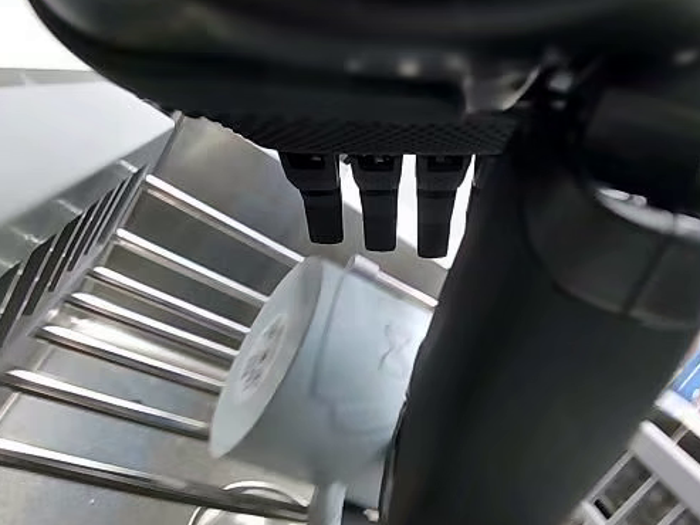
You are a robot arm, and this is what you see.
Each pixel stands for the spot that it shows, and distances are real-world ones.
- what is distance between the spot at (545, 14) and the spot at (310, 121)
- My estimate is 3.7 cm.
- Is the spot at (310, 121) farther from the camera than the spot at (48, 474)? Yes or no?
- No
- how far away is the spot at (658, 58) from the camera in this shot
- Looks like 4.1 cm.
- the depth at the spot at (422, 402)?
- Maybe 7.0 cm.
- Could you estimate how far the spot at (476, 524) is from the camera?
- It's 6.9 cm away.
